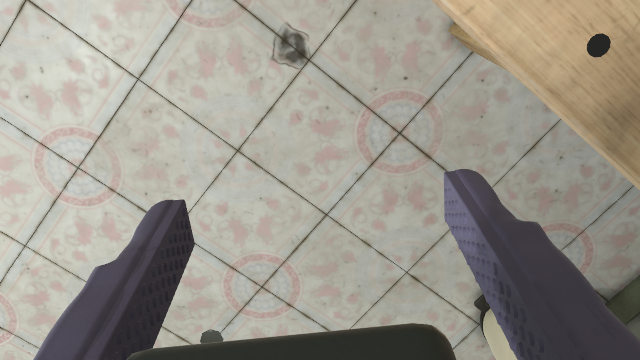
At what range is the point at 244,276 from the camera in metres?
1.525

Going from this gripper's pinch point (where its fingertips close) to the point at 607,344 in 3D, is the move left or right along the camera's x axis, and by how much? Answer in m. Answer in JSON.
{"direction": "right", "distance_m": 0.049}

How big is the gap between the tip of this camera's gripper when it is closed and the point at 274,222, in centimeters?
130.1

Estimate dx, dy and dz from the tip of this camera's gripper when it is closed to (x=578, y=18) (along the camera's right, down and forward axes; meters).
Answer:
(0.202, -0.135, 0.242)

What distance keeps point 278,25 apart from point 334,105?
238 mm

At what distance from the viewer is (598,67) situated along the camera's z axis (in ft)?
1.395

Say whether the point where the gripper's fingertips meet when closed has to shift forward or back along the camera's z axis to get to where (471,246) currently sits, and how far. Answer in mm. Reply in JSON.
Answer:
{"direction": "back", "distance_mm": 33}

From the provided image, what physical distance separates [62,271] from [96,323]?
1579 mm

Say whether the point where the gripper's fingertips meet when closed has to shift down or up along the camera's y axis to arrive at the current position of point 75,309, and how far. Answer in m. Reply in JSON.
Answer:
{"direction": "down", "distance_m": 0.019}

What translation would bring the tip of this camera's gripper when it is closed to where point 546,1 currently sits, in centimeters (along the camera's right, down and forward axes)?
(17.5, -14.6, 23.7)

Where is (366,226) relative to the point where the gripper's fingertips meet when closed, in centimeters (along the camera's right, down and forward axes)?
(13.1, 12.0, 130.0)

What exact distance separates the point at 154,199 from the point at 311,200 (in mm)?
425

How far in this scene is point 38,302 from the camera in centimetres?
154.8

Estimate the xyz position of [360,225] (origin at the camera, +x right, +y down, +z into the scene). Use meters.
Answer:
(0.113, 0.127, 1.467)

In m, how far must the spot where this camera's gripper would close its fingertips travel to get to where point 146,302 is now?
0.062

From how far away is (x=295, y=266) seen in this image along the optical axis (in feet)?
4.969

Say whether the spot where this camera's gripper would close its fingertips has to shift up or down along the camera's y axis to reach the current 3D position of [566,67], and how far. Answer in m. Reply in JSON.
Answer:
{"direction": "up", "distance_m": 0.100}

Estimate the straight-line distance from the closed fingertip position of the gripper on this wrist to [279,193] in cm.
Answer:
126.2

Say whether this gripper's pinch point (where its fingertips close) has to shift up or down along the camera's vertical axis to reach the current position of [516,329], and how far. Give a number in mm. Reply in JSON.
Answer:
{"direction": "down", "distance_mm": 21}

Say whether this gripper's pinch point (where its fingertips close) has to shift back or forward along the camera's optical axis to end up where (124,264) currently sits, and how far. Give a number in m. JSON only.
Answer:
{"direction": "back", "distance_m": 0.039}
